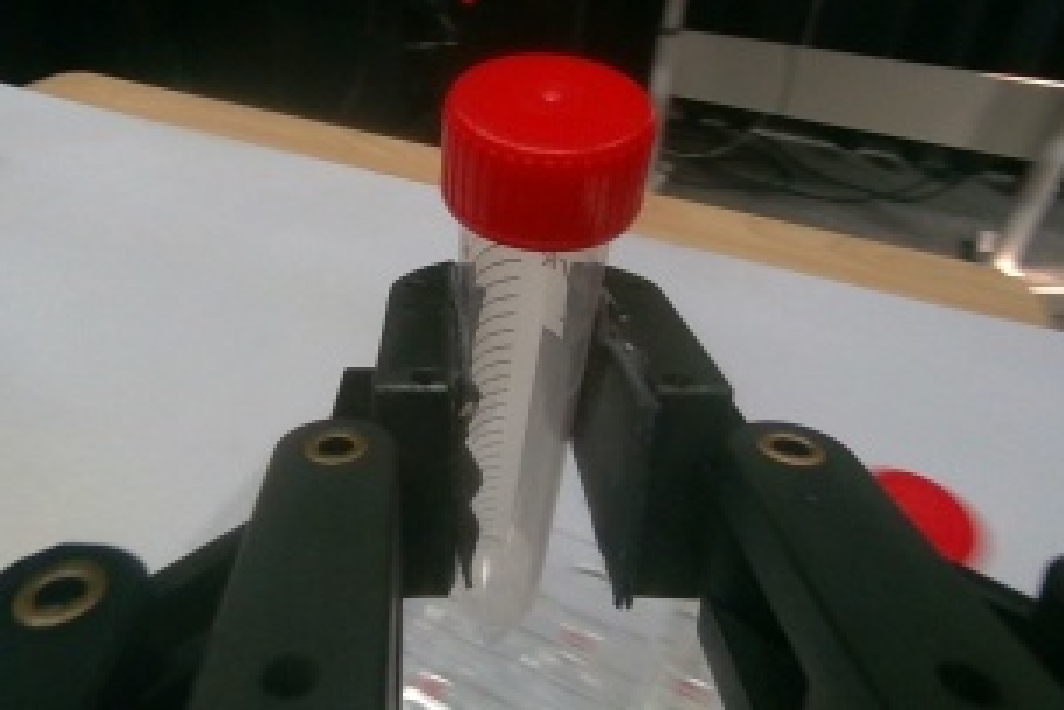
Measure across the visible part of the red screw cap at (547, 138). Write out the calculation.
Actual size ≈ 1.7 cm
Edge pixels: (547, 54), (547, 250)
Size in pixels = 250 - 54 = 196 px
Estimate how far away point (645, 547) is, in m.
0.078
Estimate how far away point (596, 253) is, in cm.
7.1
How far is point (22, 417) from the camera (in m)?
0.317
